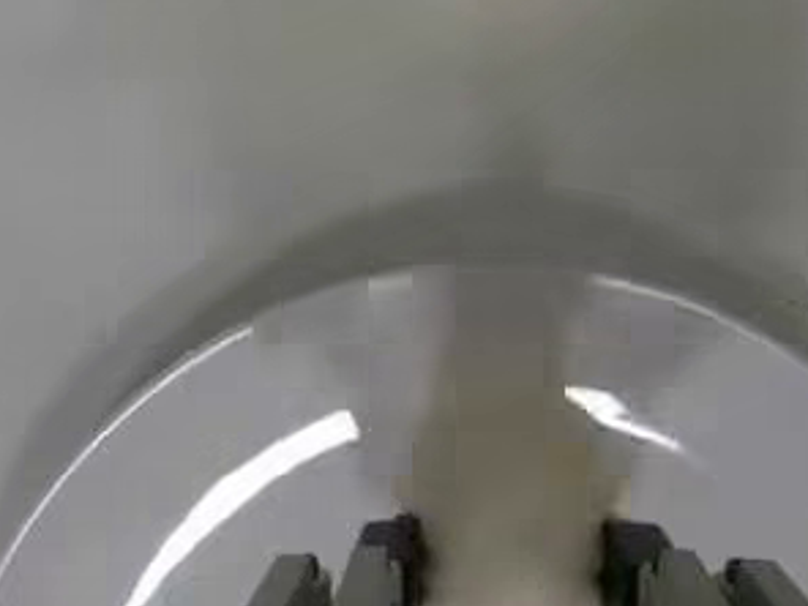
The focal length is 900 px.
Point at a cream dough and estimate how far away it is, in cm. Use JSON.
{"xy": [509, 503], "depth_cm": 27.8}
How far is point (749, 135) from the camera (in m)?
0.288
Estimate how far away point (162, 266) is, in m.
0.275
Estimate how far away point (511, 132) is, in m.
0.282
